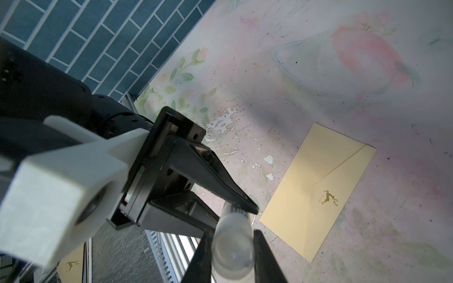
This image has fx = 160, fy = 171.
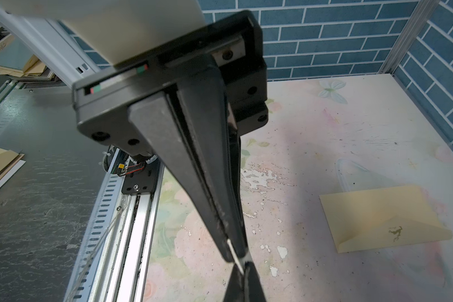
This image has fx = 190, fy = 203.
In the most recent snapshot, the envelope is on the right.
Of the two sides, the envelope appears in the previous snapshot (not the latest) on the right.
